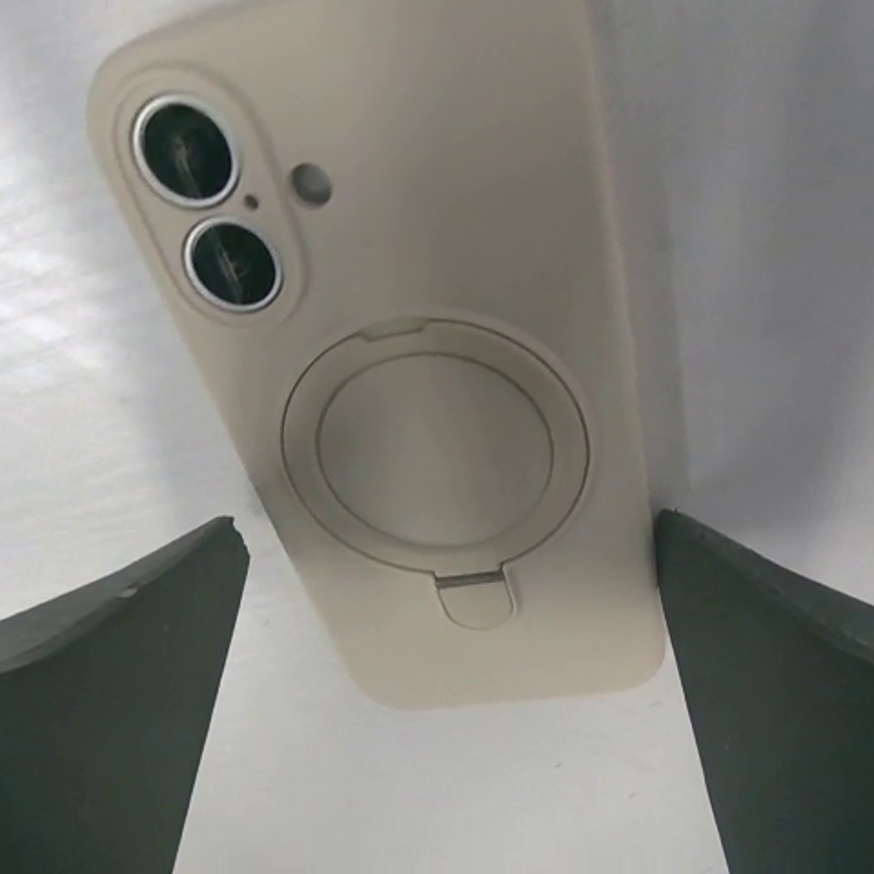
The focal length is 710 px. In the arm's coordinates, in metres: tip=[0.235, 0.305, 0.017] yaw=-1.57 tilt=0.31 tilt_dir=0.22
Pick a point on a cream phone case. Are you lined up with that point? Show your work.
Cream phone case: at (416, 419)
Where the gripper would land: (447, 530)
Offset right in the picture: about -0.005 m
Offset up in the picture: about 0.033 m
Picture right, in the arm's axes = (cos(yaw), sin(yaw)) = (cos(-1.57), sin(-1.57)) = (0.001, -1.000)
Picture up, in the arm's axes = (-sin(yaw), cos(yaw)) = (1.000, 0.001)
Move = offset right * picture right + offset up * picture up = -0.005 * (0.001, -1.000) + 0.033 * (1.000, 0.001) = (0.033, 0.005) m
New position = tip + move = (0.235, 0.305) + (0.033, 0.005) = (0.268, 0.310) m
Length of the move = sqrt(0.033^2 + 0.005^2) = 0.033 m
Lined up (within 0.02 m)? 0.033 >= 0.02, so no
